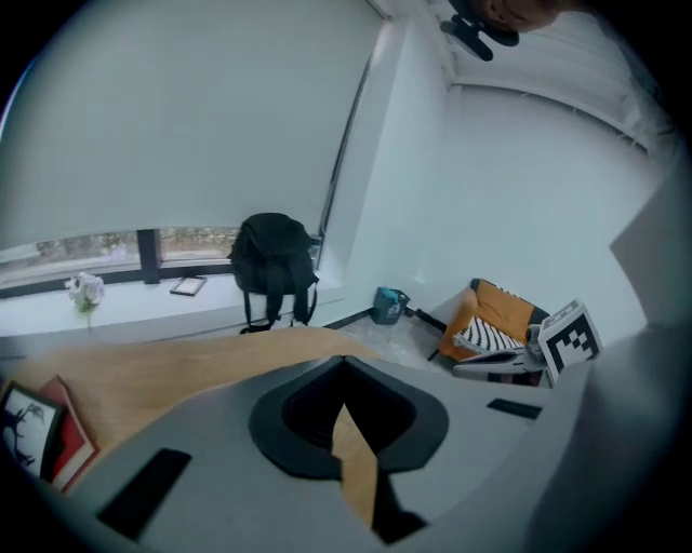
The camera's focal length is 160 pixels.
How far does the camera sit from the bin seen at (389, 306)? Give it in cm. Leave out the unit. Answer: 127.9
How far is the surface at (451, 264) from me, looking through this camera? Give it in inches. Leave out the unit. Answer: 53.7
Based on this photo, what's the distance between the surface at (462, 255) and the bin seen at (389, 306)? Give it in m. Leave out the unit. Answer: 0.837
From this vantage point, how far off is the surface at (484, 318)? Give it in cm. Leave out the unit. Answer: 96.1
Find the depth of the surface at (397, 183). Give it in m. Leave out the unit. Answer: 0.918
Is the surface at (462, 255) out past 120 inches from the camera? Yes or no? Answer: No
